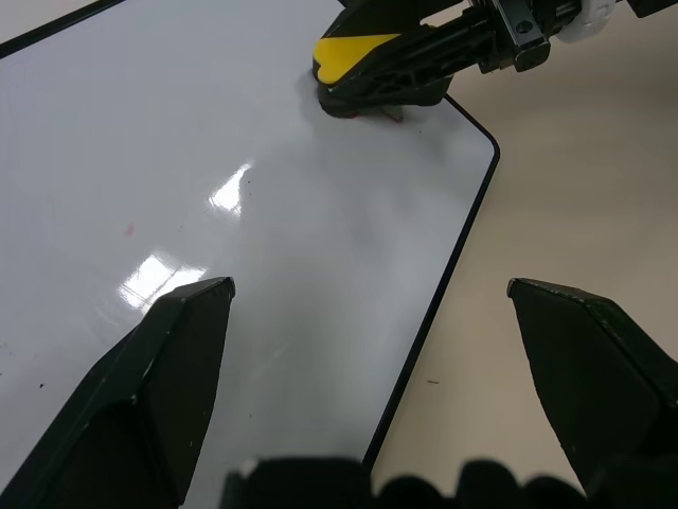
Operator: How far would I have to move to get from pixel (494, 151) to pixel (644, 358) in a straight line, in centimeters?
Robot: 18.6
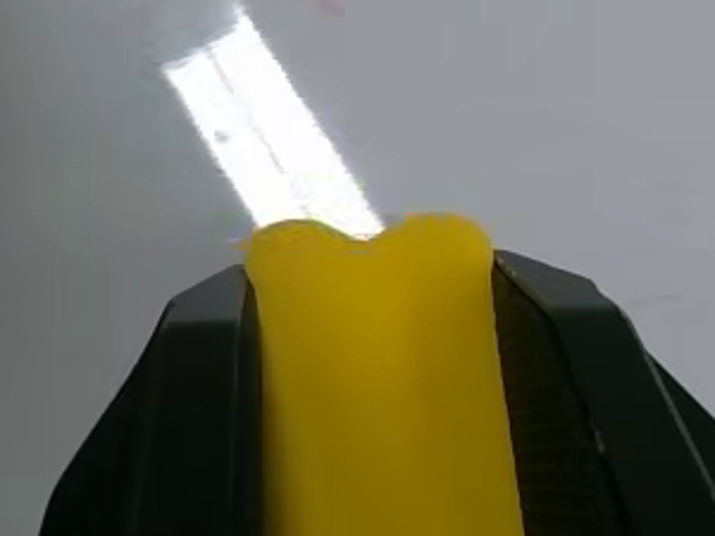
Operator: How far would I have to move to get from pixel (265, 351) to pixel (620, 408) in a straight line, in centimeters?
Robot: 3.6
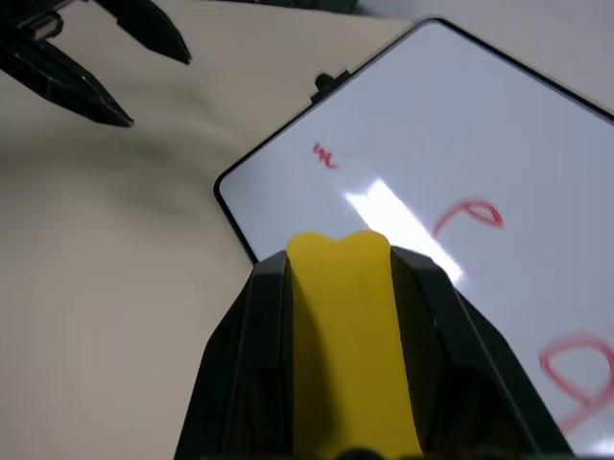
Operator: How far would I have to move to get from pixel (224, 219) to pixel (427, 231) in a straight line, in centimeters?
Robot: 12.6
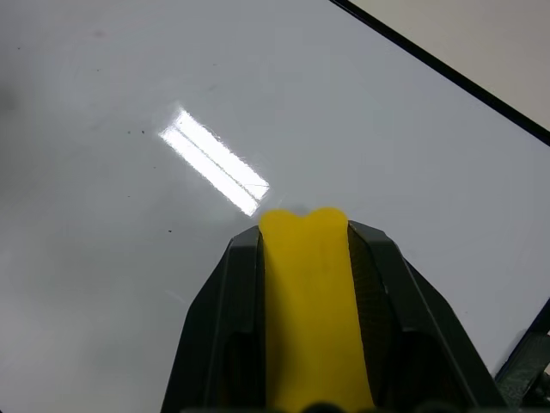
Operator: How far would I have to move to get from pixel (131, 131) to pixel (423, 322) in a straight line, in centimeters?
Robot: 11.6
